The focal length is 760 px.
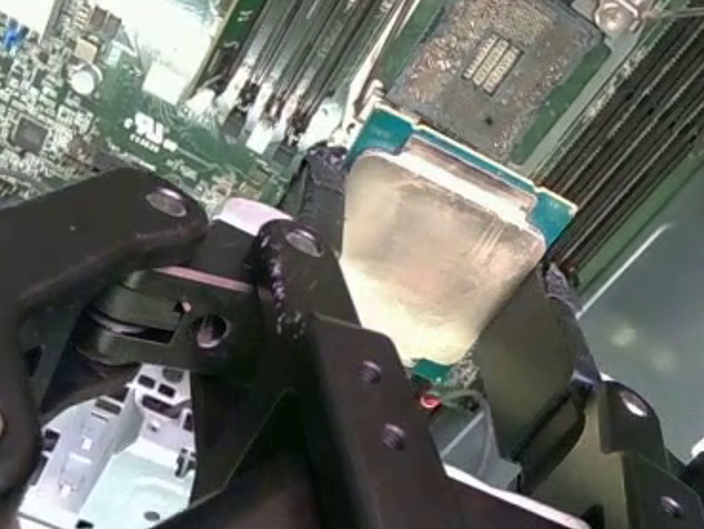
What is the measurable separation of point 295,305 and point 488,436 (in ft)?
0.814

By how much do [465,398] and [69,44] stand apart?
0.219m

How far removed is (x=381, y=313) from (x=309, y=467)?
7.9 cm

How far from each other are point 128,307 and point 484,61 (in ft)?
0.639

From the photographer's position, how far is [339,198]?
132 millimetres

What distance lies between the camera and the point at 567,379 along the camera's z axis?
12.3 cm

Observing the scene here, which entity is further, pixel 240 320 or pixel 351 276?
pixel 351 276

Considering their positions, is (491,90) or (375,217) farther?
(491,90)

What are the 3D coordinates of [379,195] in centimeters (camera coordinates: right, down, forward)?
(0.5, -1.3, 14.1)

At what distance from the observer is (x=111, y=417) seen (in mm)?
325

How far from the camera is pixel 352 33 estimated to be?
26.1 centimetres

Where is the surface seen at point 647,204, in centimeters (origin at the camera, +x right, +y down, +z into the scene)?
(11.5, -2.3, 29.0)

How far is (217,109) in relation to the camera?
0.277m

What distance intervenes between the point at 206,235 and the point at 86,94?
0.190 m

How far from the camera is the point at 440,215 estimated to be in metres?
0.143

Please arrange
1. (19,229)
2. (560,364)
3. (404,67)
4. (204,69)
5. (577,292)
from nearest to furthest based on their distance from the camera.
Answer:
(19,229)
(560,364)
(204,69)
(404,67)
(577,292)

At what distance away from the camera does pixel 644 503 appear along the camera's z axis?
0.291ft

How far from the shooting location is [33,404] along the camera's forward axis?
67 mm

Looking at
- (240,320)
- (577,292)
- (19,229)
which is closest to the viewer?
(19,229)

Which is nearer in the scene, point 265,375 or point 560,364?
point 265,375

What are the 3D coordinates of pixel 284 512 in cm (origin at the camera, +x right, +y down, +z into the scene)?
(-0.6, 2.4, 7.2)

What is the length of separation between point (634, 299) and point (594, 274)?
2.6cm

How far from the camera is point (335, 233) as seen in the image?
0.407ft
